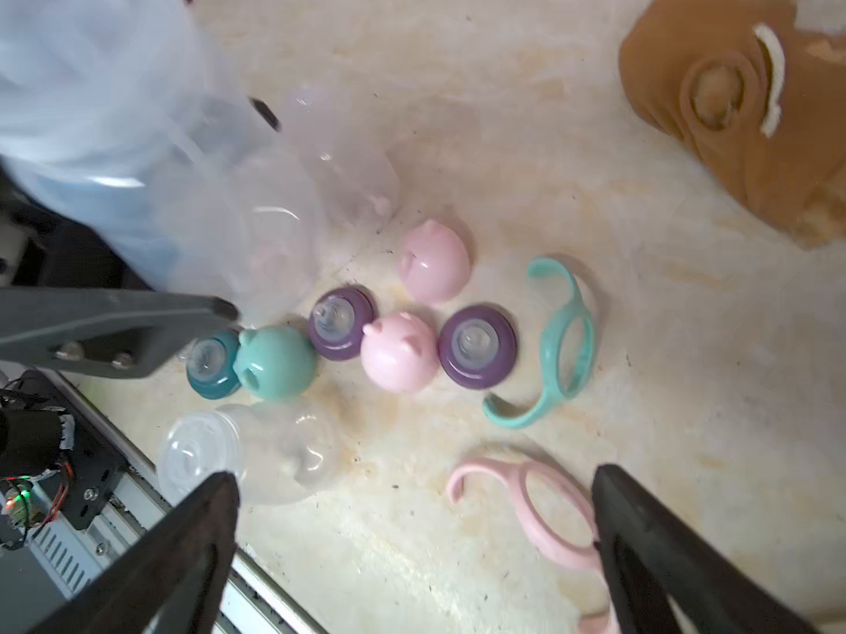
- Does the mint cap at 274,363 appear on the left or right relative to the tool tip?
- Hmm, left.
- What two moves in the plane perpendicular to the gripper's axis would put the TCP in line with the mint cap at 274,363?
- In gripper coordinates, pointing the fingers straight at the mint cap at 274,363 calls for a shift of 124 millimetres to the left and 129 millimetres down.
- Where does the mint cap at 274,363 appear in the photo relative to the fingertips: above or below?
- The mint cap at 274,363 appears above the fingertips in the photo.
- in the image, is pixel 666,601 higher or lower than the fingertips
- Pixel 666,601 is lower in the image.
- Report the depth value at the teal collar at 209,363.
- Estimated at 385 millimetres.
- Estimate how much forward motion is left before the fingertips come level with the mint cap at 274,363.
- Estimated 217 millimetres.
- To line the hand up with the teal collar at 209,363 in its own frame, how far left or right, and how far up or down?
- Move the gripper 203 millimetres to the left and 152 millimetres down.
